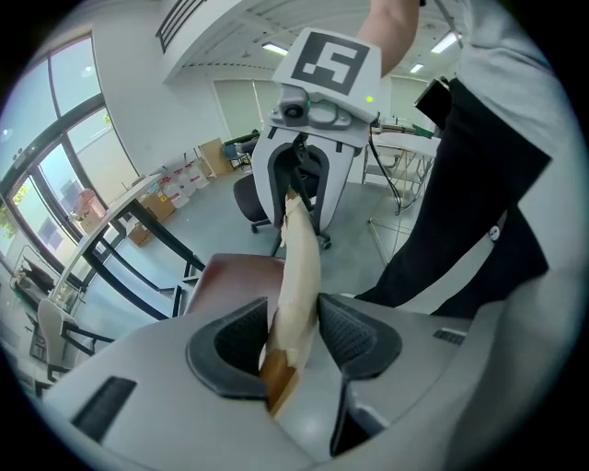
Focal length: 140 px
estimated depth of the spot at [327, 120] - 109 mm.
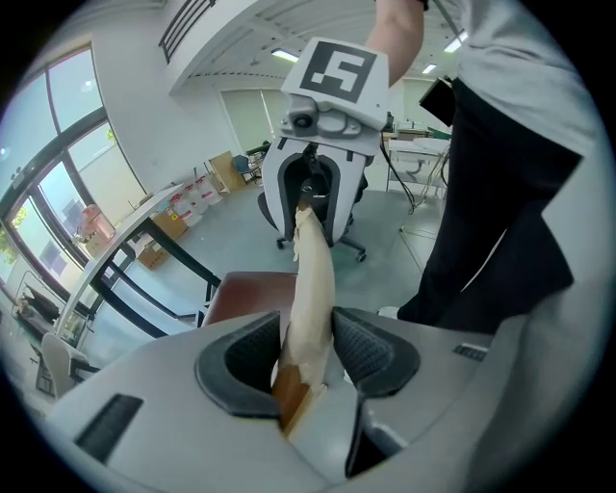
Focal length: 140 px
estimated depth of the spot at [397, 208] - 1186 mm.
